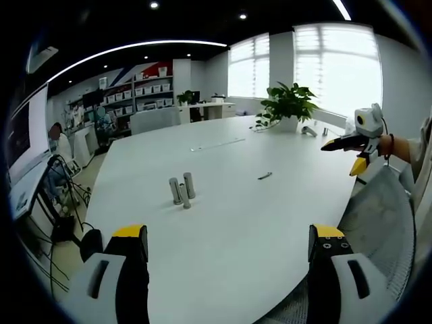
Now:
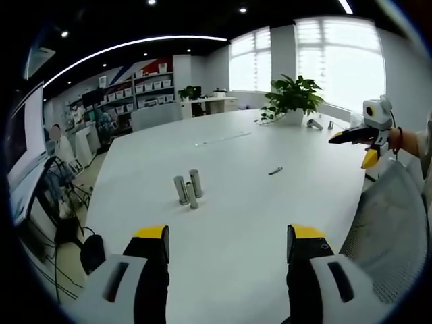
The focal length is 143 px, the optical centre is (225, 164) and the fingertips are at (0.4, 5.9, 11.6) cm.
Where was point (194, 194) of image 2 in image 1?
[187, 195]
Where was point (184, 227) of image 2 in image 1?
[177, 225]
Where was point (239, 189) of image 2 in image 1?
[231, 192]
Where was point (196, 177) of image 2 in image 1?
[189, 179]
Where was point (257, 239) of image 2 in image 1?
[246, 239]
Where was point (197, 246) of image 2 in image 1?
[188, 242]
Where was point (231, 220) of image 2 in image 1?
[221, 220]
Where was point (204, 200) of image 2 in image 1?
[197, 201]
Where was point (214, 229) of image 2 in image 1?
[204, 227]
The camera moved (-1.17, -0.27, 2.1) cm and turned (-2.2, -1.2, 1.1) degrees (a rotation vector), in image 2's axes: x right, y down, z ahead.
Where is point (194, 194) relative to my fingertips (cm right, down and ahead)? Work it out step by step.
In image 1: (187, 195)
Lens distortion: small
Without the rotation = (187, 195) rotated by (2.2, 1.2, -1.1) degrees = (191, 190)
Parallax in y = 190 − 194 = -4 px, too small to triangulate
Depth ≈ 27.8 cm
Right of the camera ≈ -6.3 cm
Down from the camera ≈ 6.1 cm
From the fingertips = (right, down, depth) − fingertips = (-6.3, 6.1, 27.8) − (0.4, 5.9, 11.6) = (-6.7, 0.2, 16.2) cm
Between the fingers? no
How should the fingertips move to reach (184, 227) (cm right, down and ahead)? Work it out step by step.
In image 1: (177, 225)
Lens distortion: too large to triangulate
Depth ≈ 24.6 cm
Right of the camera ≈ -7.9 cm
Down from the camera ≈ 11.9 cm
From the fingertips = (right, down, depth) − fingertips = (-7.9, 11.9, 24.6) − (0.4, 5.9, 11.6) = (-8.3, 6.0, 13.0) cm
Between the fingers? no
